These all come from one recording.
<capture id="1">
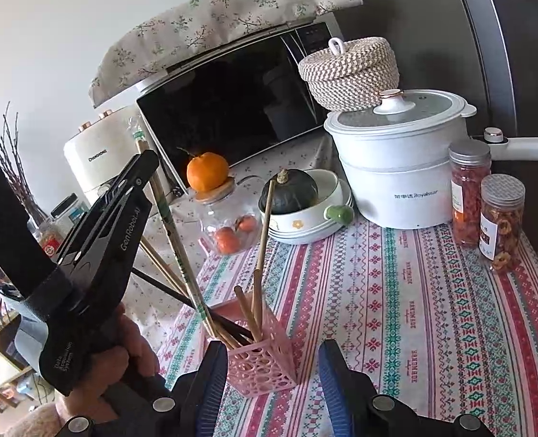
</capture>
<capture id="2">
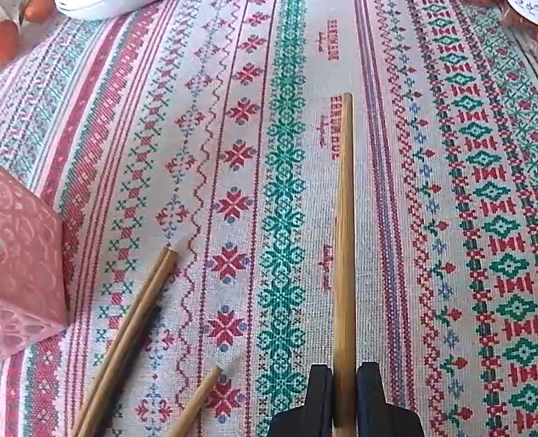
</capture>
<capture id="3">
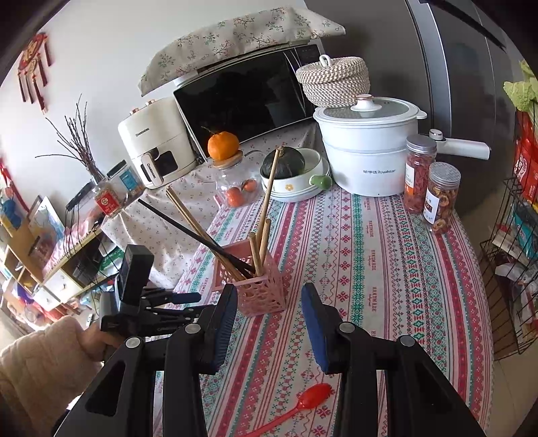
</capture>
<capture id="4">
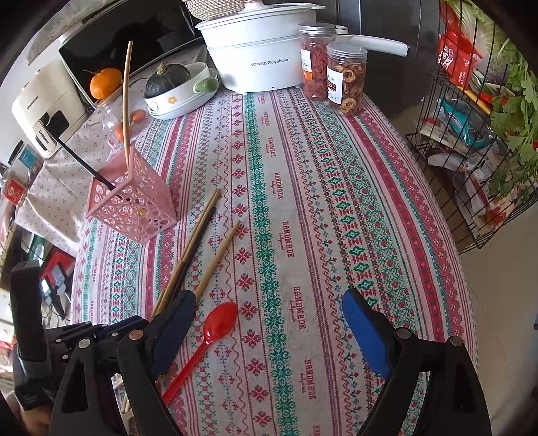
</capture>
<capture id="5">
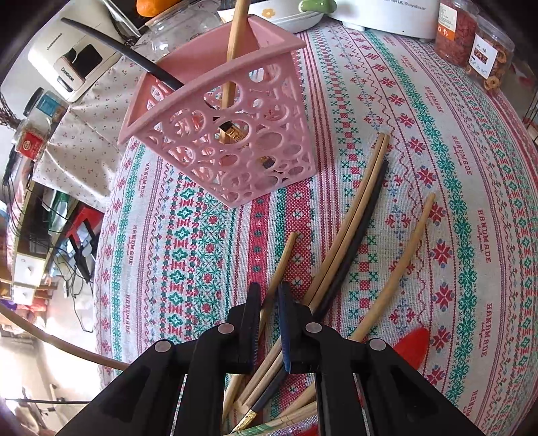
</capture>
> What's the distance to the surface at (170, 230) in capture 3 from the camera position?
73.5 centimeters
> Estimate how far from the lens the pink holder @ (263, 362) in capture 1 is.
27.2 centimeters
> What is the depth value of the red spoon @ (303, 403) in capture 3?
19.1 centimeters
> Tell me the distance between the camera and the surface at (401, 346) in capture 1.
28.8 centimeters
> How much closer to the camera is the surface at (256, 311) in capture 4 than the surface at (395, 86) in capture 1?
24.6 centimeters
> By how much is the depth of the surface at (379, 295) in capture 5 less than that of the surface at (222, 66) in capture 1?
45.7 centimeters
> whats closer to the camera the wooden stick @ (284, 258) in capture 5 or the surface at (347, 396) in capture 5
the surface at (347, 396) in capture 5
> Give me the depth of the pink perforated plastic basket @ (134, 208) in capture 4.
19.1 centimeters
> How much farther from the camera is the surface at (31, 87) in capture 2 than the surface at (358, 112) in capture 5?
16.1 centimeters
